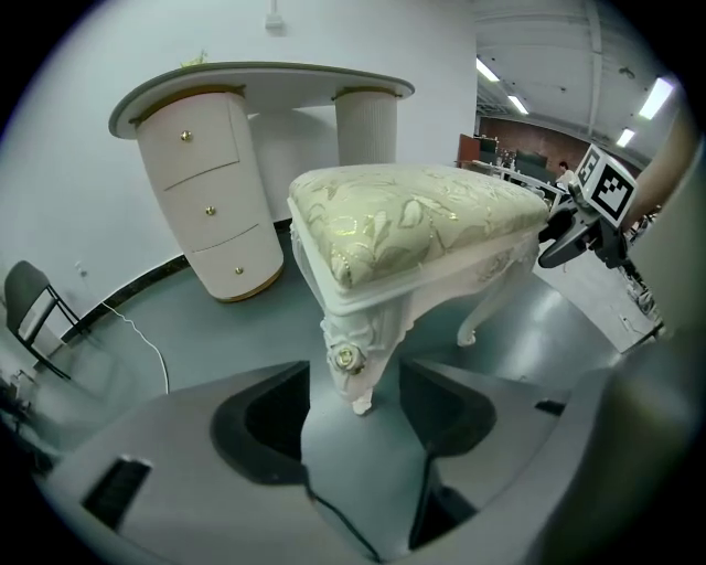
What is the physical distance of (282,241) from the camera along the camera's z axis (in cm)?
93.3

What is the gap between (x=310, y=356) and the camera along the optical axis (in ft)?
1.425

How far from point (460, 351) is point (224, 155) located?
88.6 cm

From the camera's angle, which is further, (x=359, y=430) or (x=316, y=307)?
(x=316, y=307)

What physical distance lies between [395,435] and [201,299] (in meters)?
0.896

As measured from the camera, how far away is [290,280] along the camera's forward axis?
67.3 centimetres

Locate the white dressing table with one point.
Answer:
(259, 86)

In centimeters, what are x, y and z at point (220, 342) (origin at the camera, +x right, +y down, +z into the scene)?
(-45.5, 20.4, 46.0)

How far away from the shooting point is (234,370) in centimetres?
39.6

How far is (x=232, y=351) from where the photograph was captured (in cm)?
43.9

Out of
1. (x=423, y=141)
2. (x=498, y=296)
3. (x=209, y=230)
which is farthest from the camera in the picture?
(x=423, y=141)

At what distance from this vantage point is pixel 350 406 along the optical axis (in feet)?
1.111

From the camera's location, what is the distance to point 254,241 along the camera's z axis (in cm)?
53.2

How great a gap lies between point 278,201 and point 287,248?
0.327 meters

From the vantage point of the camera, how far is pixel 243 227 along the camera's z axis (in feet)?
1.573

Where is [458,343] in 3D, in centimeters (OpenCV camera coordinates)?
(30.2, 17.7, 42.1)

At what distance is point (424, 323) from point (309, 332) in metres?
0.361

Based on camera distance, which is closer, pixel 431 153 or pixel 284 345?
pixel 284 345
